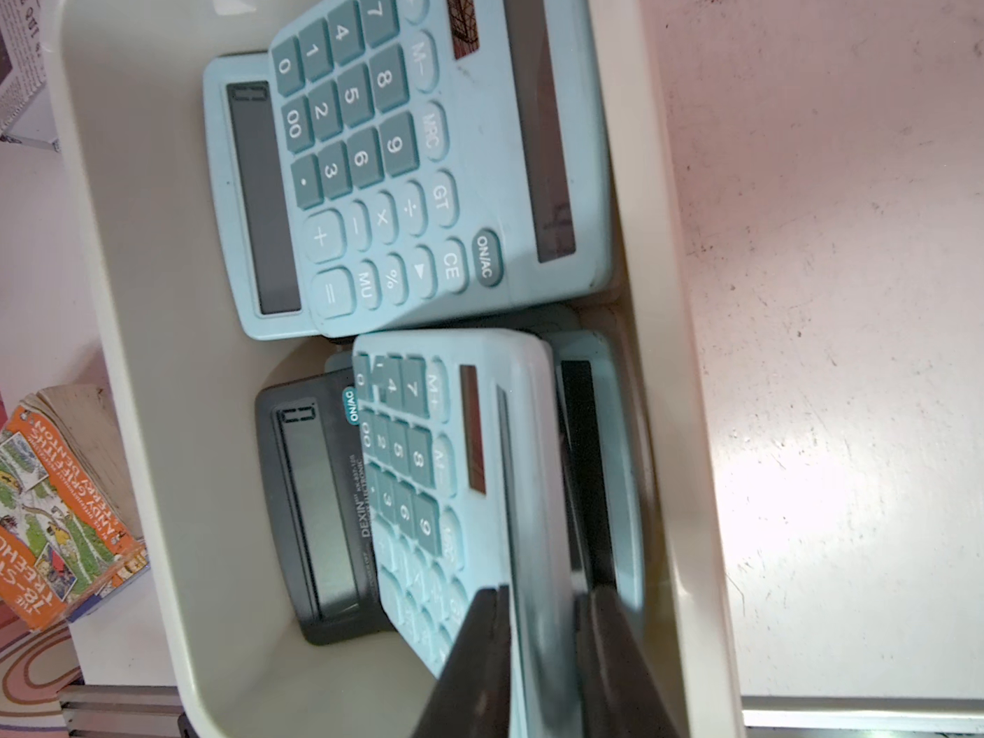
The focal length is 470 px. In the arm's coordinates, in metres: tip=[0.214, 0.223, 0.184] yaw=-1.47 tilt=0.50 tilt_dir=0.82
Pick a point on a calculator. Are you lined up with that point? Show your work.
Calculator: pixel (443, 152)
Going straight down, the gripper lands at: (556, 616)
Offset right in the picture ≈ -0.064 m
Offset up in the picture ≈ 0.106 m
Picture right, in the arm's axes = (cos(yaw), sin(yaw)) = (cos(-1.47), sin(-1.47)) = (0.101, -0.995)
Picture up, in the arm's axes = (-sin(yaw), cos(yaw)) = (0.995, 0.101)
Move = offset right × picture right + offset up × picture up = -0.064 × (0.101, -0.995) + 0.106 × (0.995, 0.101) = (0.099, 0.074) m
New position = tip + move = (0.214, 0.223) + (0.099, 0.074) = (0.313, 0.297) m
Distance to move = √(0.099² + 0.074²) = 0.124 m
Lined up (within 0.02 m)? 0.124 ≥ 0.02, so no
